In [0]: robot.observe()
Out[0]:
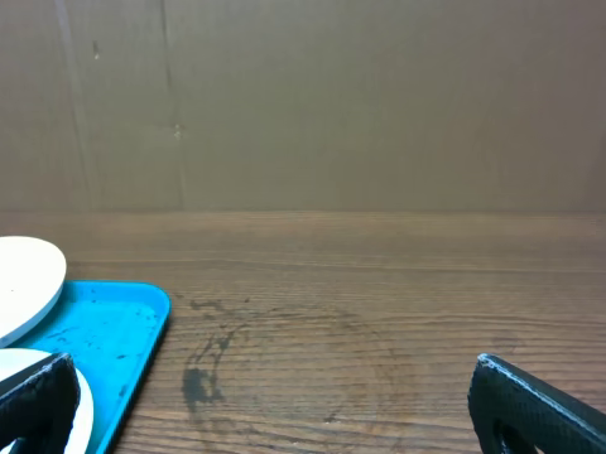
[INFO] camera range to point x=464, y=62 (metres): 0.546
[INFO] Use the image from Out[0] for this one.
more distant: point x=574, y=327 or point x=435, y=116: point x=435, y=116
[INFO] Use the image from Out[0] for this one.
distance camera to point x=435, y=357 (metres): 0.361
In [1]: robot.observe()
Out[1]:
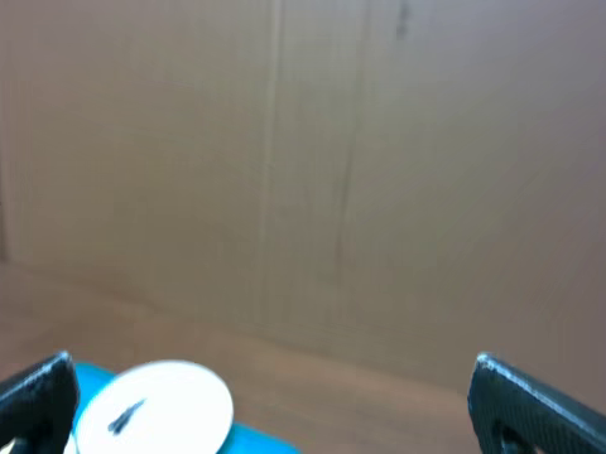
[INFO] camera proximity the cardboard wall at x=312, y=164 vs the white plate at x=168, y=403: white plate
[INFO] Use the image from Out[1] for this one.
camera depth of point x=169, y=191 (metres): 0.748
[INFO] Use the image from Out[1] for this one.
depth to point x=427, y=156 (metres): 0.588
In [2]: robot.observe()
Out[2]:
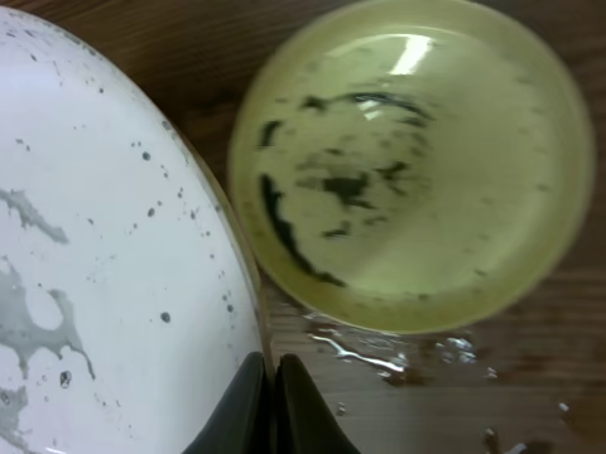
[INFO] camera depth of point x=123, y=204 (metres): 0.106
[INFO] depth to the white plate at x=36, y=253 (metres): 0.118
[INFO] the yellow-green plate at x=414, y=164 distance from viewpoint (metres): 0.235
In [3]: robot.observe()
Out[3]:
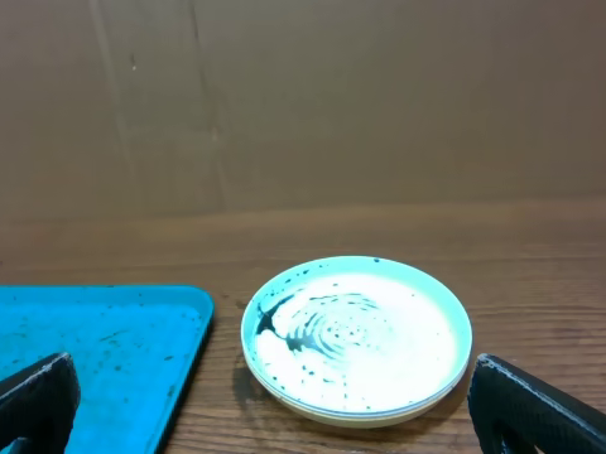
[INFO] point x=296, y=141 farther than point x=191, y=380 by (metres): 0.260
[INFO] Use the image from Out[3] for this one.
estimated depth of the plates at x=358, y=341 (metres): 0.343
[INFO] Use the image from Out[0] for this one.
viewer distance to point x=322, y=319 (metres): 0.401
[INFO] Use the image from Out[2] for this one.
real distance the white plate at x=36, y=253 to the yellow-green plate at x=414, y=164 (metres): 0.190
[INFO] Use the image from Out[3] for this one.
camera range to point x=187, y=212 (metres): 0.649
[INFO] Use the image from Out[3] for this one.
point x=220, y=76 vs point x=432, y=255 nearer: point x=432, y=255
